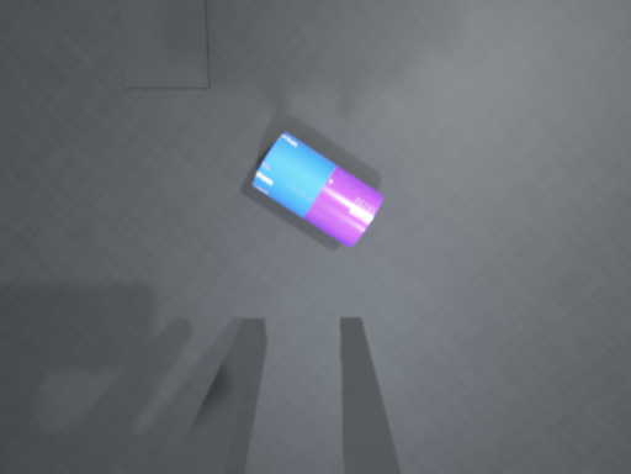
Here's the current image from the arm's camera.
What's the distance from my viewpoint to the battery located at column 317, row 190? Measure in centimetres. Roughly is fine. 21 cm
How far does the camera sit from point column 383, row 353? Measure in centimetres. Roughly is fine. 26 cm
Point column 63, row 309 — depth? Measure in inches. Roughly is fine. 11 in
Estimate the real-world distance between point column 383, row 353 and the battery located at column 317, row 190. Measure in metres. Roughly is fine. 0.12 m
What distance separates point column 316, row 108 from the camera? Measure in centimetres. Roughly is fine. 23 cm
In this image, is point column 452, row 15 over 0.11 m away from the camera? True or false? true
